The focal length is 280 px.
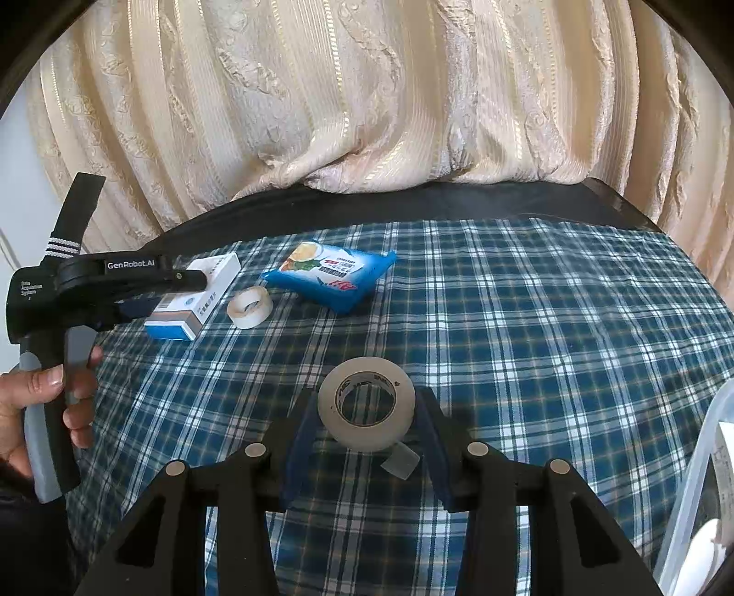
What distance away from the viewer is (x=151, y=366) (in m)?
0.20

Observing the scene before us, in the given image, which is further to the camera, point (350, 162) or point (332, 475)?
point (350, 162)

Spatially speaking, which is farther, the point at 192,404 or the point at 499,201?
the point at 499,201

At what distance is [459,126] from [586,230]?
178 mm

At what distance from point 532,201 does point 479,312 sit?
0.21 m

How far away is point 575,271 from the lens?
0.19 m

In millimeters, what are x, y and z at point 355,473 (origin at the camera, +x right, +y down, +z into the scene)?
(-6, 72, 121)

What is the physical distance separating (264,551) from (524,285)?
8.41 inches

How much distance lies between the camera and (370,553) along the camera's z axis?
9.3 centimetres

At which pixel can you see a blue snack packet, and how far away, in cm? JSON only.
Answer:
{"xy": [330, 275], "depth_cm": 19.7}

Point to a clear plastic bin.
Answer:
(697, 482)

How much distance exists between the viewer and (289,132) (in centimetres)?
32.7

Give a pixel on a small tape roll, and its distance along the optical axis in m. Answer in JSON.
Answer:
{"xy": [250, 307], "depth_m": 0.210}

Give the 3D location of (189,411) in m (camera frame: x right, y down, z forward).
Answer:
(-0.123, 0.061, 0.160)

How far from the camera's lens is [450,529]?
0.10 m

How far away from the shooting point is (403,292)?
20.1 centimetres

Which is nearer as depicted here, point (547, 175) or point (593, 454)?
point (593, 454)

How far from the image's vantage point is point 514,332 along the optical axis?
16.0 centimetres

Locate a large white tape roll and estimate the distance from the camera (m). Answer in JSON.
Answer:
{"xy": [366, 404], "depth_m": 0.147}

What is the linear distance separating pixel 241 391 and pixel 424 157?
30.9 centimetres

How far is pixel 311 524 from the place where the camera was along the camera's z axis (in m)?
0.11
